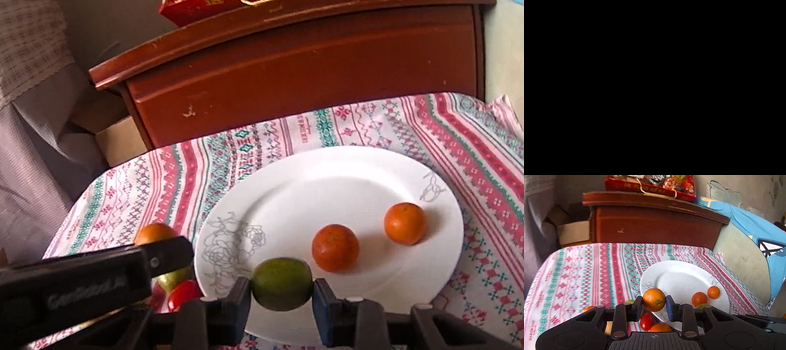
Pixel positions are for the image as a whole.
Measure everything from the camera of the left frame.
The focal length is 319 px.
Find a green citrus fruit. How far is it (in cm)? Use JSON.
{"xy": [281, 285], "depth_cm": 13.0}
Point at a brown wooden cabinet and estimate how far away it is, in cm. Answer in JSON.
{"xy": [305, 67], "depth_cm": 32.7}
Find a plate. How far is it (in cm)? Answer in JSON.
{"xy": [284, 196], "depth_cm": 28.8}
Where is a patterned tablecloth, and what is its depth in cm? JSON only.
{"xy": [518, 222], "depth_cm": 19.8}
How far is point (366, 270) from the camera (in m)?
0.205
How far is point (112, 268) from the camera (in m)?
0.102
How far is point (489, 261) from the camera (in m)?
0.183
